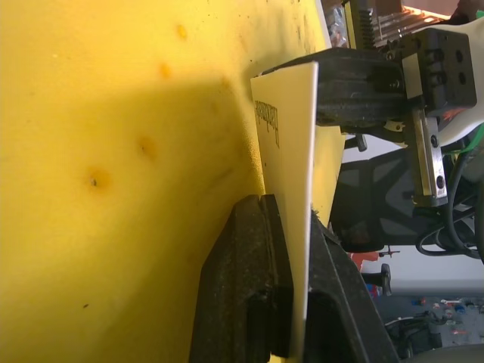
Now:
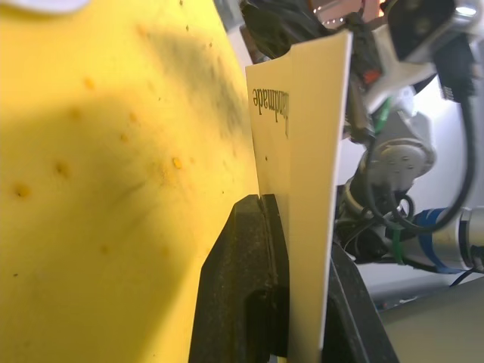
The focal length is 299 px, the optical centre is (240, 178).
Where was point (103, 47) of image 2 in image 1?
out of view
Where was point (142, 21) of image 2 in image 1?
out of view
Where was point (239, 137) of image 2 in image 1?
hidden
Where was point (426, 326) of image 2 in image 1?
out of view
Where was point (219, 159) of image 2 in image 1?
hidden
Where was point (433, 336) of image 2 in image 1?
out of view
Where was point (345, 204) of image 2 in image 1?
[427, 203]
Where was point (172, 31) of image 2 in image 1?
out of view
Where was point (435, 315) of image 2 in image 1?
out of view
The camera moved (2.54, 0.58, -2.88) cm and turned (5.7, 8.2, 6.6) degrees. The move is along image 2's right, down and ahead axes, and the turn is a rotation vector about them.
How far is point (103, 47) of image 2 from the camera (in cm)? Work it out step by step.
Match in image 1: out of view, so can't triangulate
Depth by eye ~ 13.7 cm
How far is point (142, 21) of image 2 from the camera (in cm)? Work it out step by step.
Match in image 1: out of view, so can't triangulate
Depth by eye ~ 18.0 cm
